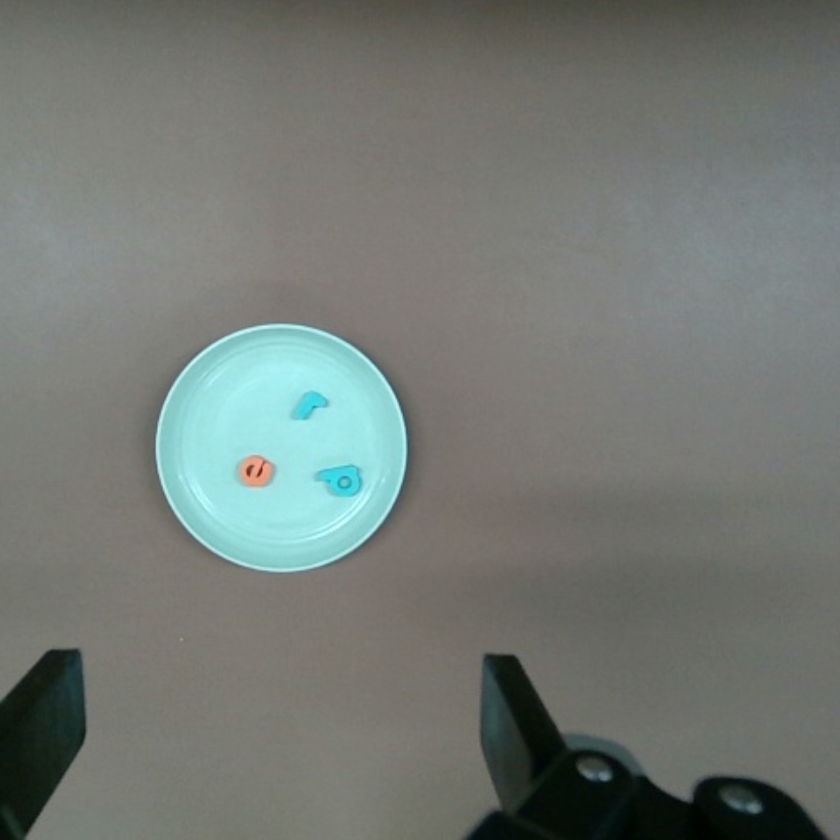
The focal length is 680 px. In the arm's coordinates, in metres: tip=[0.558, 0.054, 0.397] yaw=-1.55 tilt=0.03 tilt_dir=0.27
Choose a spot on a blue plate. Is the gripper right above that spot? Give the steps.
Blue plate: at (284, 394)
Where the gripper would land: (319, 452)
Gap right in the picture ≈ -0.027 m
Gap up in the picture ≈ 0.048 m
Picture right, in the arm's axes = (cos(yaw), sin(yaw)) = (cos(-1.55), sin(-1.55)) = (0.021, -1.000)
Picture up, in the arm's axes = (-sin(yaw), cos(yaw)) = (1.000, 0.021)
Move = gap right * picture right + gap up * picture up = -0.027 * (0.021, -1.000) + 0.048 * (1.000, 0.021) = (0.047, 0.028) m
New position = tip + move = (0.558, 0.054) + (0.047, 0.028) = (0.605, 0.082) m
Distance to move = sqrt(0.047^2 + 0.028^2) = 0.055 m
Lined up (within 0.02 m)? 0.055 >= 0.02, so no
